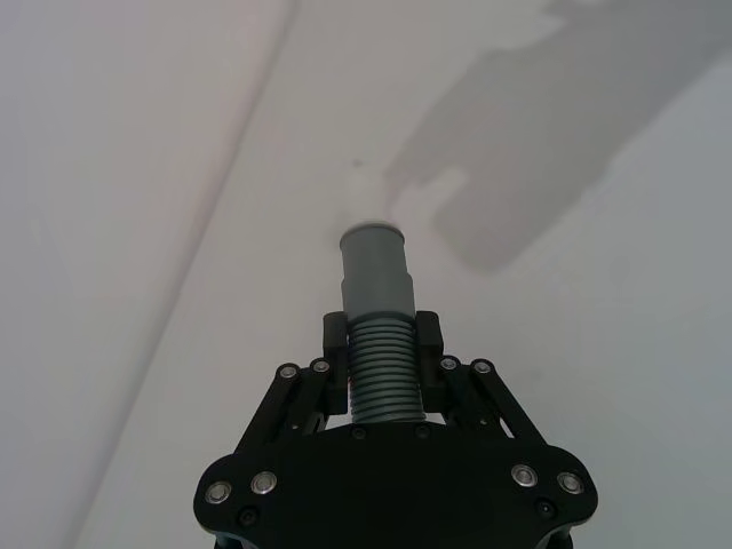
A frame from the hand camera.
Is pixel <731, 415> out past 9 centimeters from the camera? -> Yep
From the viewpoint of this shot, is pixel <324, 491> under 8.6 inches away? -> Yep
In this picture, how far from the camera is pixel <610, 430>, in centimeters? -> 17.9 centimeters
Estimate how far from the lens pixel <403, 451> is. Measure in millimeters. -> 113 millimeters
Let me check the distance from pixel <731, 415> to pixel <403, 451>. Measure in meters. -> 0.134 meters
